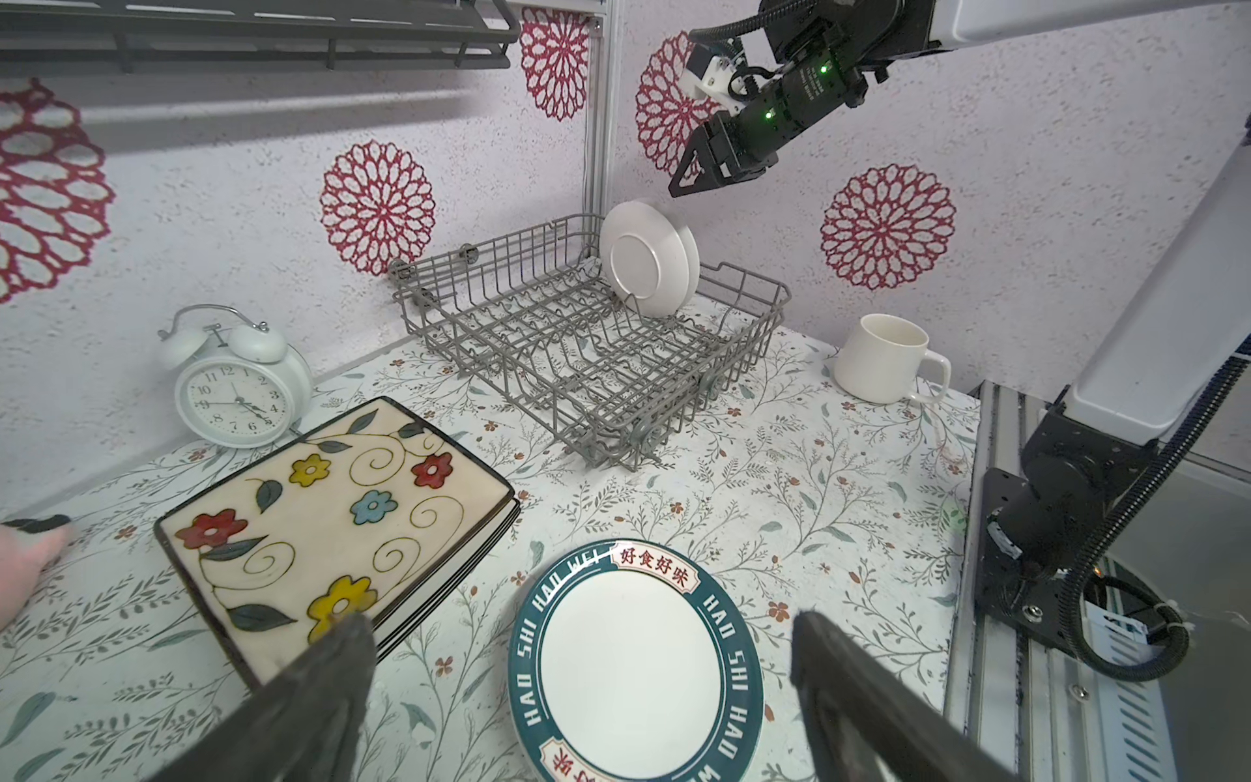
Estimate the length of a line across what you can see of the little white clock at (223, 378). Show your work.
Real size ≈ 13.0 cm
Edges: (183, 420), (274, 328)
Apparent size = √((274 - 183)² + (420 - 328)²) = 129 px
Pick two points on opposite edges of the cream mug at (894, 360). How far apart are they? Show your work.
Real size ≈ 11.1 cm
Edges: (884, 402), (905, 319)
Apparent size = √((905 - 884)² + (402 - 319)²) = 86 px
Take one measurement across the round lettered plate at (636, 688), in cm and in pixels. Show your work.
Real size ≈ 18.3 cm
Edges: (509, 660), (758, 660)
Apparent size = 758 - 509 = 249 px
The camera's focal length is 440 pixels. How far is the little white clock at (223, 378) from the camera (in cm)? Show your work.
Depth = focal length · real size / apparent size = 440 · 13.0 / 129 = 44.3 cm
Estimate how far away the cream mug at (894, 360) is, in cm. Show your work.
Depth = focal length · real size / apparent size = 440 · 11.1 / 86 = 56.8 cm
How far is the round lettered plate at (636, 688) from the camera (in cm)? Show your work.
Depth = focal length · real size / apparent size = 440 · 18.3 / 249 = 32.3 cm
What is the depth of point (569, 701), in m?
0.308
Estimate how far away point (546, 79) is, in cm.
75.5
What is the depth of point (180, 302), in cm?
48.4
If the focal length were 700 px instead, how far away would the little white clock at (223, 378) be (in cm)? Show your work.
Depth = focal length · real size / apparent size = 700 · 13.0 / 129 = 70.5 cm
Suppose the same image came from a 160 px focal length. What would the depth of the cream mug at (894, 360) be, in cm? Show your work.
Depth = focal length · real size / apparent size = 160 · 11.1 / 86 = 20.7 cm
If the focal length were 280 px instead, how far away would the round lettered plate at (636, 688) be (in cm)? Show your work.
Depth = focal length · real size / apparent size = 280 · 18.3 / 249 = 20.6 cm
